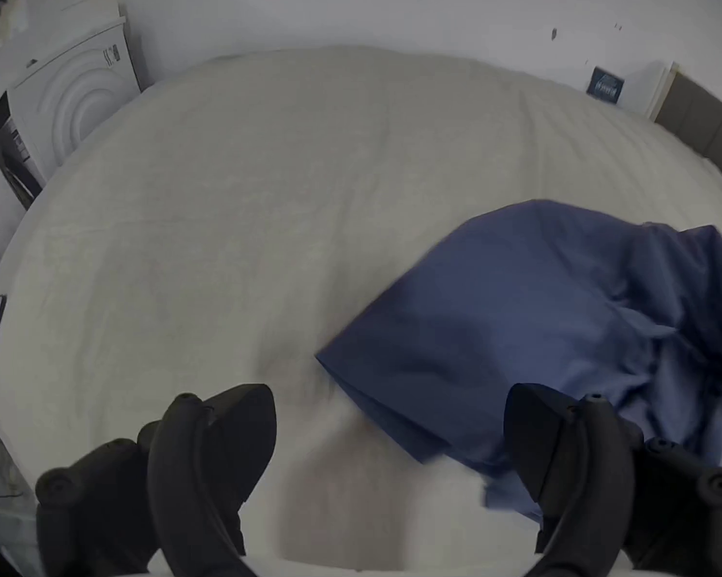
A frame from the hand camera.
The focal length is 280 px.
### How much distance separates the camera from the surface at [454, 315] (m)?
0.161 metres

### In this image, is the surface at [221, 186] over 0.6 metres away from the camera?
no

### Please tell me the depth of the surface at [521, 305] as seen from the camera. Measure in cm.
16.4 centimetres

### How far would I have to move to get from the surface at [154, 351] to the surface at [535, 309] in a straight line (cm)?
27.4 centimetres

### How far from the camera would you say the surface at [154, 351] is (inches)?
6.5 inches

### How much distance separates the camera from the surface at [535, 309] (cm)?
16.2 centimetres

